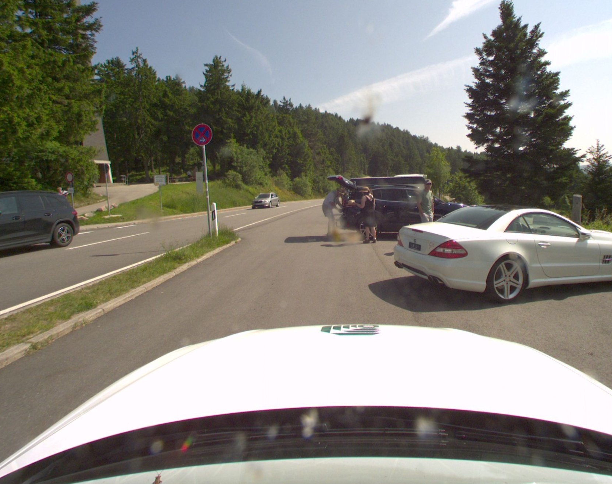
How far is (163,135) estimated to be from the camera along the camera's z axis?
64.1 metres

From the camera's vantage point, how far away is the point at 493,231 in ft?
15.8

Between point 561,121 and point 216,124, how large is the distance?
191ft

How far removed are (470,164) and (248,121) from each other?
46.2 meters

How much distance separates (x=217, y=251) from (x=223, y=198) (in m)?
31.8

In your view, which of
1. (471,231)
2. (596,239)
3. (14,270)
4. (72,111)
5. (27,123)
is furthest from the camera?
(72,111)

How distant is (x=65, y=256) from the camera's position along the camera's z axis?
31.6ft

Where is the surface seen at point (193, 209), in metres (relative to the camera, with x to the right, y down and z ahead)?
(-9.47, -2.90, 31.93)

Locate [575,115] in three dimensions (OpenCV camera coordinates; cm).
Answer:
(1383, -630, 1619)

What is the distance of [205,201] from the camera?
3539 cm

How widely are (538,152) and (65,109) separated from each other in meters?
29.4

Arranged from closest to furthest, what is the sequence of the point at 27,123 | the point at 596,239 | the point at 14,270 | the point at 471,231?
1. the point at 471,231
2. the point at 596,239
3. the point at 14,270
4. the point at 27,123

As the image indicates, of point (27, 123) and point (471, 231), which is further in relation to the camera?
point (27, 123)

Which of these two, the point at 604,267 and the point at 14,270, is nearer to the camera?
the point at 604,267

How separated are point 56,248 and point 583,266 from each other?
12.8 meters

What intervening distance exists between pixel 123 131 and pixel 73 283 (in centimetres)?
6328

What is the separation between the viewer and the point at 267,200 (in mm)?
34221

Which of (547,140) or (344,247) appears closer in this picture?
(344,247)

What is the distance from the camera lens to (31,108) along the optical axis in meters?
19.7

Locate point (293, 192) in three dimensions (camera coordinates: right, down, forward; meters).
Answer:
(-2.20, -9.71, 70.75)

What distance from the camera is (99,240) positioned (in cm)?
1291

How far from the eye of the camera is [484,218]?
16.8 feet

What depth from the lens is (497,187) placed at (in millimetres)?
19048
